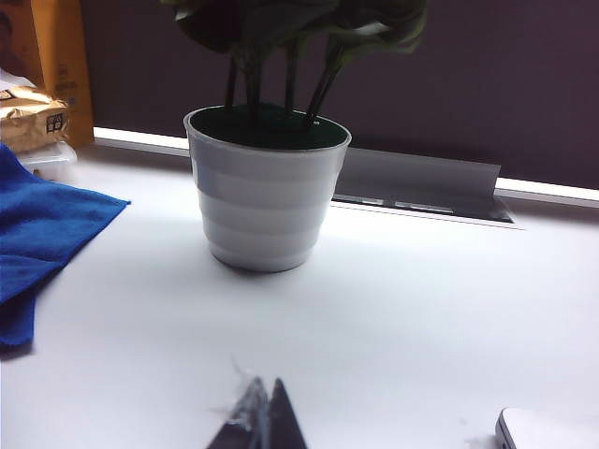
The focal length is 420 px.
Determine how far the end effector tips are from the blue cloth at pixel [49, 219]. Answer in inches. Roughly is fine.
About 18 in
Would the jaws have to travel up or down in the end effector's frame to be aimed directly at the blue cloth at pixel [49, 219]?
Down
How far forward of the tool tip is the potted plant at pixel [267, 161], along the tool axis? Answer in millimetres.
About 263 mm
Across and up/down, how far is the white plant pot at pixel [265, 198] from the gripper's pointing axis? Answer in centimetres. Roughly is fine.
3 cm left; 8 cm down
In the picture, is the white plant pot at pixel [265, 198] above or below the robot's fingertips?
Above
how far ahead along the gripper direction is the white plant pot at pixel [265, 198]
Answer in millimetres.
About 267 mm
